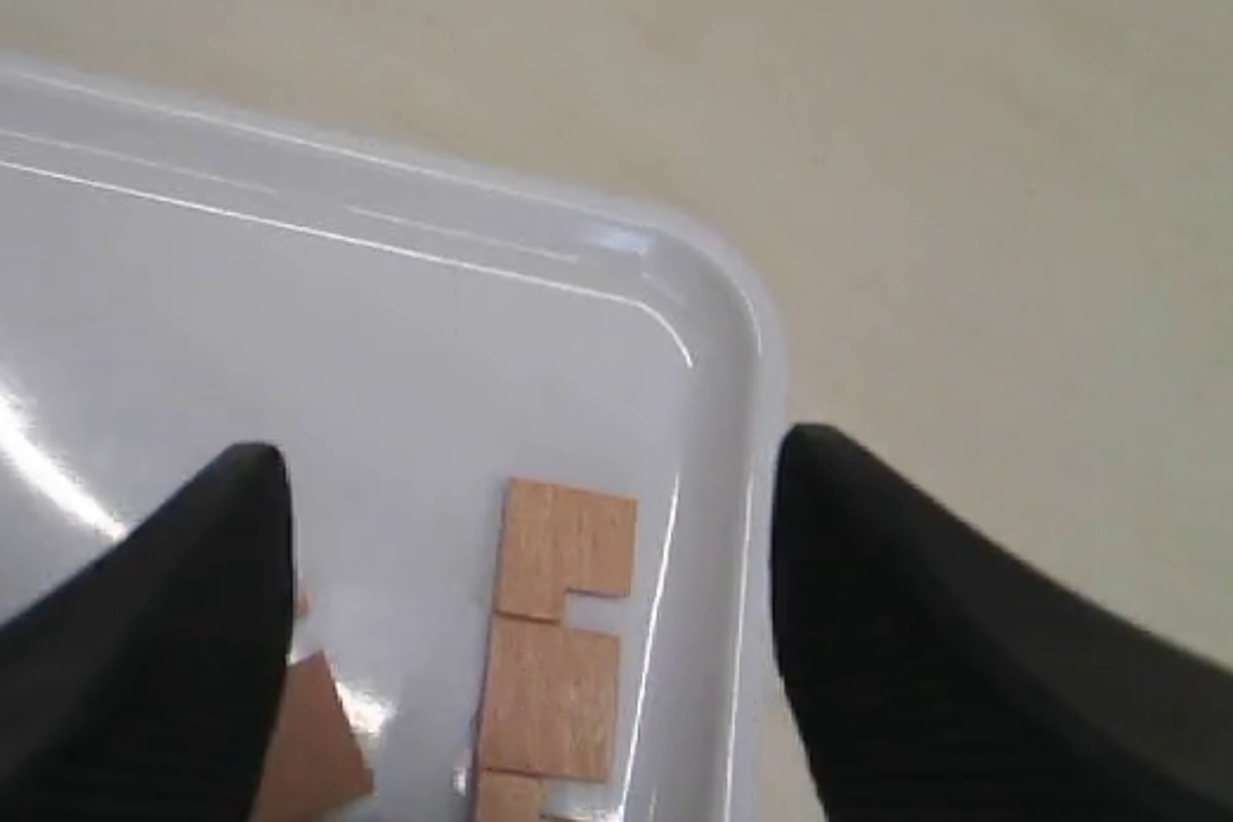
Prompt: Distance of the corner stick from the lens?
A. 8.6 inches B. 13.0 inches
Response: A. 8.6 inches

Prompt: Grasp planning: width of the corner stick?
A. 1.0 inches B. 0.2 inches C. 0.1 inches D. 0.5 inches
Response: A. 1.0 inches

